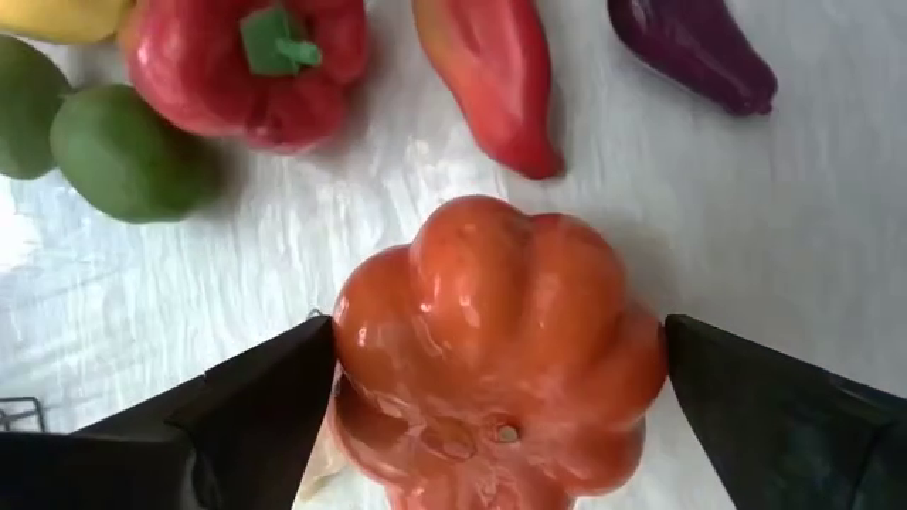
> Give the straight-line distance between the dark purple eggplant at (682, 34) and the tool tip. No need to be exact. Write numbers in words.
four inches
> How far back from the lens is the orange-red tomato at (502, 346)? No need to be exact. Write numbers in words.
three inches
